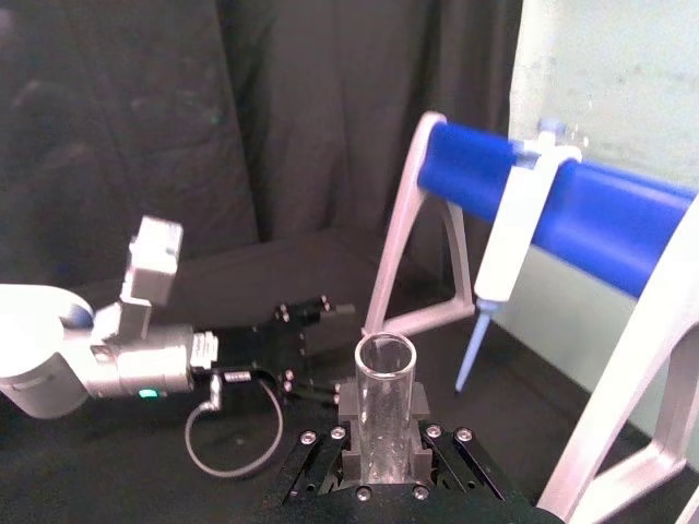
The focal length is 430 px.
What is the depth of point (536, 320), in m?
0.917
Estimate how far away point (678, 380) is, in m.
0.321
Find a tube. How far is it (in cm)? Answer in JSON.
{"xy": [384, 355], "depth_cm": 14.4}
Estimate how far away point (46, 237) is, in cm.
65.4
